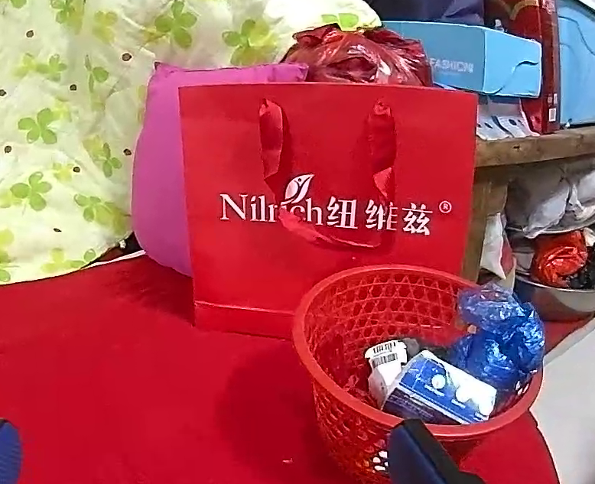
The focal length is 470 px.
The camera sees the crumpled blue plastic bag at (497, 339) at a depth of 14.9 inches.
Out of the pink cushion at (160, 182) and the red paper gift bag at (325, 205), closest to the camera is the red paper gift bag.
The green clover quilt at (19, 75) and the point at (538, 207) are 54.5 inches apart.
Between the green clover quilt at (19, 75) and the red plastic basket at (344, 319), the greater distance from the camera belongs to the green clover quilt.
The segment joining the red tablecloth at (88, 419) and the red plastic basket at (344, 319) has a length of 12.6 inches.
